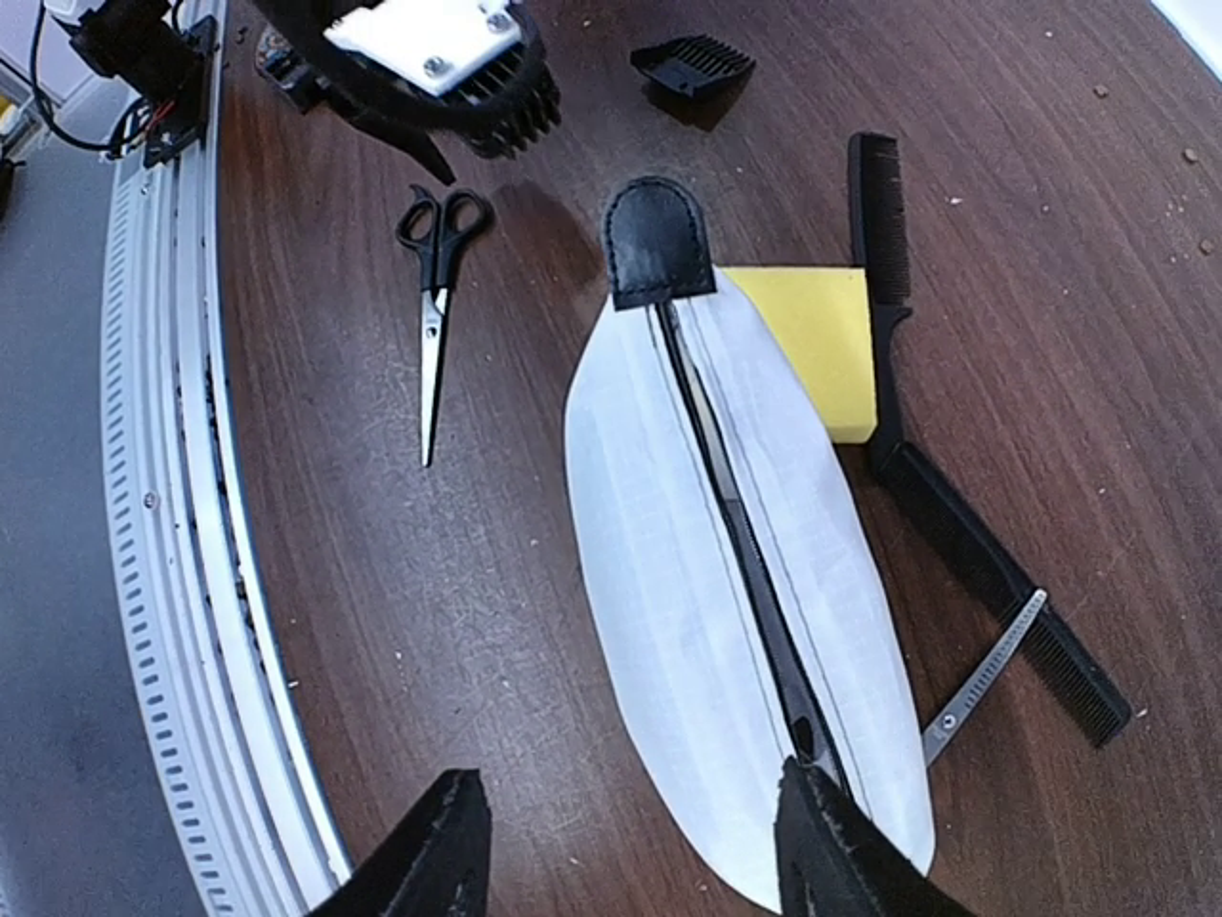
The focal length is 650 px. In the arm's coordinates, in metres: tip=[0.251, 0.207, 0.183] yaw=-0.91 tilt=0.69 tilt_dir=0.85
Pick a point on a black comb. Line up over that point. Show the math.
Black comb: at (923, 491)
Where the gripper would land: (674, 725)
Offset right in the image ≈ 0.102 m
Offset up in the image ≈ 0.078 m
Image right, in the arm's axes = (cos(yaw), sin(yaw)) = (cos(-0.91), sin(-0.91)) = (0.614, -0.790)
Image up, in the arm's axes = (-sin(yaw), cos(yaw)) = (0.790, 0.614)
Move = offset right × image right + offset up × image up = 0.102 × (0.614, -0.790) + 0.078 × (0.790, 0.614) = (0.124, -0.033) m
New position = tip + move = (0.251, 0.207) + (0.124, -0.033) = (0.375, 0.174) m
Distance to move = √(0.124² + (-0.033)²) = 0.128 m
Lined up to begin with (within 0.02 m)? 0.128 ≥ 0.02, so no
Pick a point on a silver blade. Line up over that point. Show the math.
Silver blade: at (936, 736)
Where the gripper would land: (674, 725)
Offset right in the image ≈ 0.103 m
Offset up in the image ≈ -0.027 m
Image right, in the arm's axes = (cos(yaw), sin(yaw)) = (cos(-0.91), sin(-0.91)) = (0.614, -0.790)
Image up, in the arm's axes = (-sin(yaw), cos(yaw)) = (0.790, 0.614)
Move = offset right × image right + offset up × image up = 0.103 × (0.614, -0.790) + (-0.027) × (0.790, 0.614) = (0.042, -0.098) m
New position = tip + move = (0.251, 0.207) + (0.042, -0.098) = (0.293, 0.109) m
Distance to move = √(0.042² + (-0.098)²) = 0.107 m
Lined up to begin with (within 0.02 m)? 0.107 ≥ 0.02, so no
